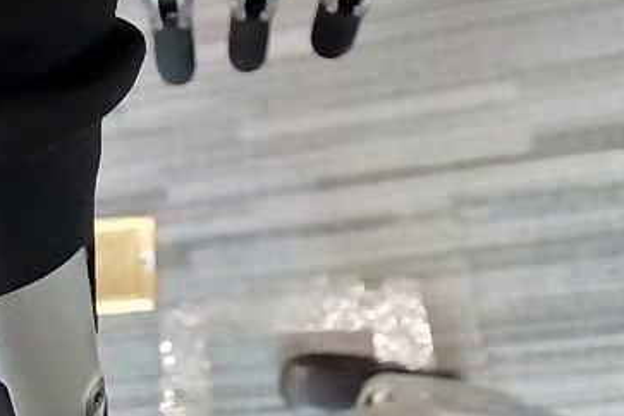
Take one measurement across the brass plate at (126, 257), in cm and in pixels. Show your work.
Actual span: about 11.4 cm
Edges: (126, 215), (126, 311)
Span in pixels = 311 - 215 = 96 px
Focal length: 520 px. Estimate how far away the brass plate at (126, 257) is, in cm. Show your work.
Distance from the camera = focal length * actual span / span in pixels = 520 * 11.4 / 96 = 61.8 cm
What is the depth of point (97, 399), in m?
0.094
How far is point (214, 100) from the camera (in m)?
0.680
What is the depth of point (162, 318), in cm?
60.7
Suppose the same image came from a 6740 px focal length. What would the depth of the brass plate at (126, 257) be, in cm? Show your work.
Distance from the camera = focal length * actual span / span in pixels = 6740 * 11.4 / 96 = 800.4 cm
